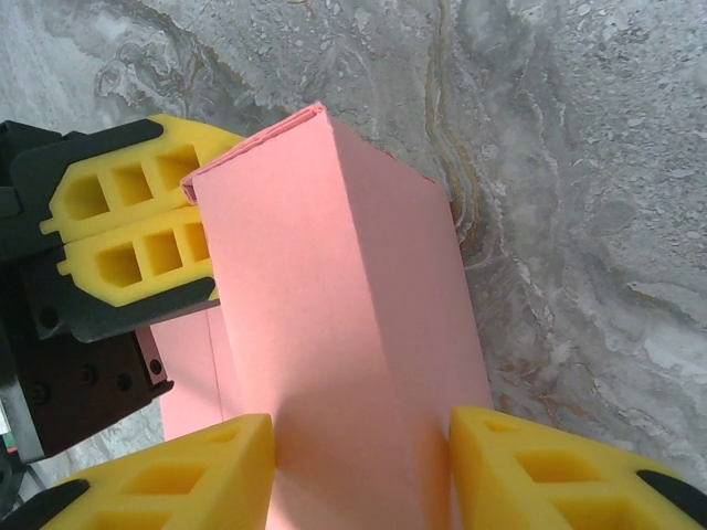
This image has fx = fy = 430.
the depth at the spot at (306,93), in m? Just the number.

0.210

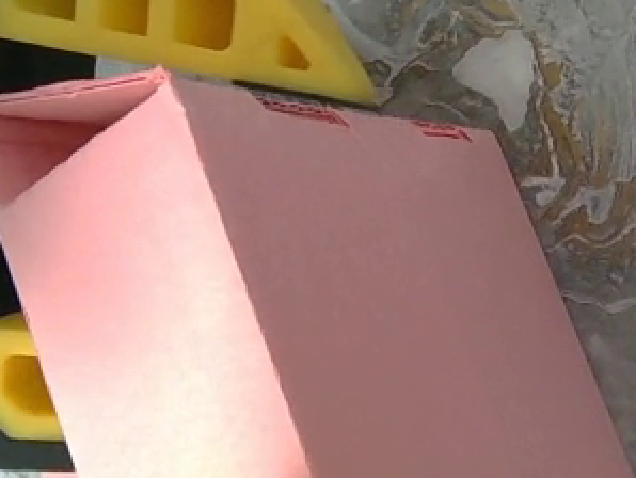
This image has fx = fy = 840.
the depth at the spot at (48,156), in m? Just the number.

0.131

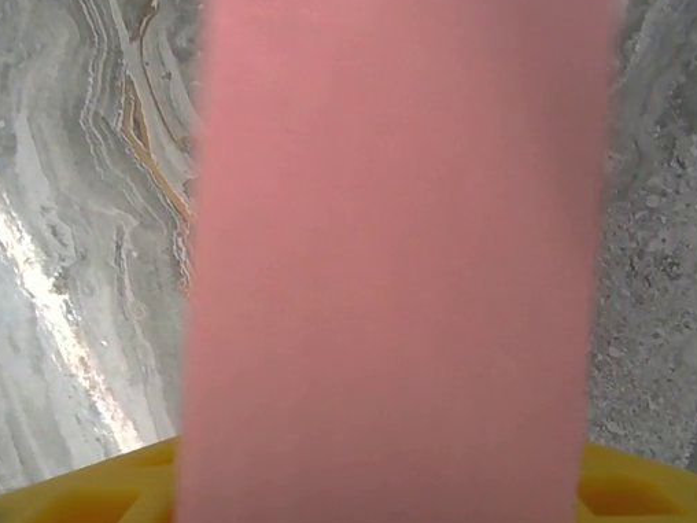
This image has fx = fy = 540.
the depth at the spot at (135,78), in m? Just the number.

0.151

